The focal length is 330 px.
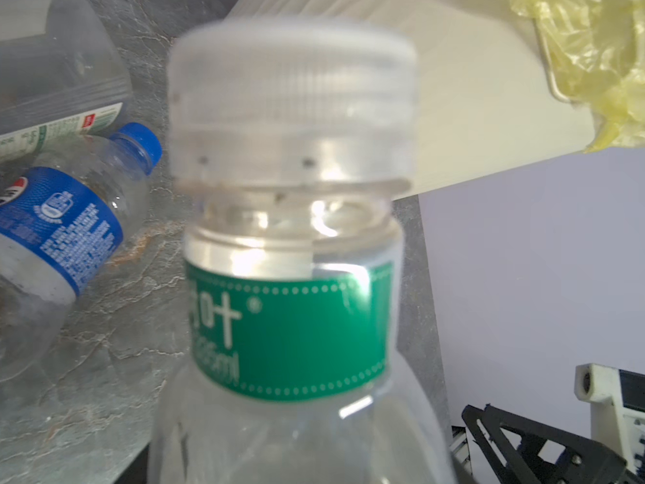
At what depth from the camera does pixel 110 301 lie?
0.678 ft

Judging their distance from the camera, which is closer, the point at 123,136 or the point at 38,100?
the point at 38,100

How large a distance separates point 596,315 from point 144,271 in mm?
697

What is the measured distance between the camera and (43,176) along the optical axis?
0.493ft

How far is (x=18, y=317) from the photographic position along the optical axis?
134mm

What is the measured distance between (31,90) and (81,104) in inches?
0.86

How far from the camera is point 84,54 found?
0.542 feet

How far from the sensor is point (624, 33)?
16.2 centimetres

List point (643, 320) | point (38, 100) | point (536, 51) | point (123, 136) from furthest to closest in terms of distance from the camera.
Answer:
point (643, 320) > point (123, 136) > point (536, 51) > point (38, 100)

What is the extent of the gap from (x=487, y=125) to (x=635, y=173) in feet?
1.870

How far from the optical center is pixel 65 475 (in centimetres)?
16.8

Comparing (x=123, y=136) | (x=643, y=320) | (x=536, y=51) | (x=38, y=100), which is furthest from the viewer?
(x=643, y=320)

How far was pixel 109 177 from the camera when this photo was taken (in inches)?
6.90

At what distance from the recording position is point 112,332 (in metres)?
0.204

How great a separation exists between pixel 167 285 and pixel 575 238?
26.77 inches

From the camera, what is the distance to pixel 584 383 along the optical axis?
33.0 centimetres

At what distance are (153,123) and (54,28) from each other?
0.106 m

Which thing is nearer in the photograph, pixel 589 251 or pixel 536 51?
pixel 536 51

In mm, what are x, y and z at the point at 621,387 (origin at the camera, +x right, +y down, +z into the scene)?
(256, 118, 308)

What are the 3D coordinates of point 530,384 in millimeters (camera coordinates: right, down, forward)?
(368, 241, 622)

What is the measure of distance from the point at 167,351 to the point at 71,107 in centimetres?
15.9

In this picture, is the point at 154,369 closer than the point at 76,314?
No

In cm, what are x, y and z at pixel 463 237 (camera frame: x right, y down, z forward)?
(28.5, -0.7, 71.4)
